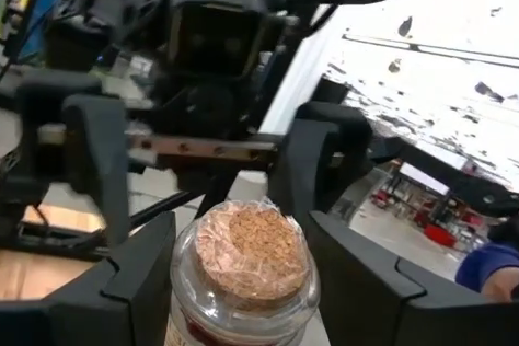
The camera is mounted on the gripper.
the cork lid - width ... 2.6 centimeters.
the cork lid depth from viewpoint ... 8.4 centimeters.
